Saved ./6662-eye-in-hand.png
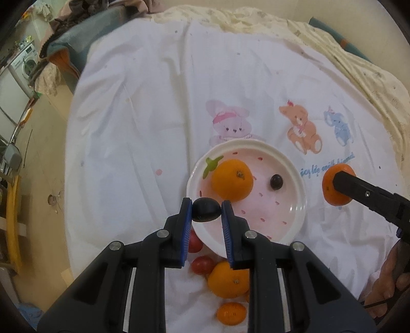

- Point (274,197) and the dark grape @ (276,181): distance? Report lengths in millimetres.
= 28
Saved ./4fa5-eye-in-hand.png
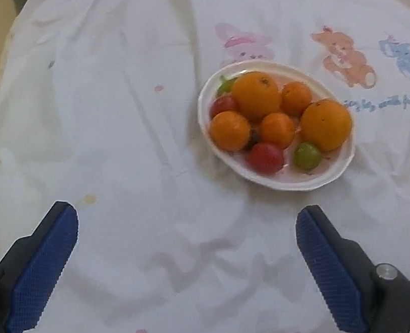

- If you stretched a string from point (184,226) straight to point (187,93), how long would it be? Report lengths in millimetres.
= 170
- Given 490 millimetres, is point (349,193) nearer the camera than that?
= Yep
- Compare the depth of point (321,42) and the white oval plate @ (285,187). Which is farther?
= point (321,42)
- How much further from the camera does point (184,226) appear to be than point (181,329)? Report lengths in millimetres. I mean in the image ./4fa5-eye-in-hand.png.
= 59
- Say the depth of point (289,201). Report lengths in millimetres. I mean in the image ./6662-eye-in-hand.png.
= 244
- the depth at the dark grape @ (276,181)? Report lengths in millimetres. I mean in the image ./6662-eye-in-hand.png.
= 250
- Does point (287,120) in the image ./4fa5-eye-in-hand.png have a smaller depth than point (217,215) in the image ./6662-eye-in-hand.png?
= Nope
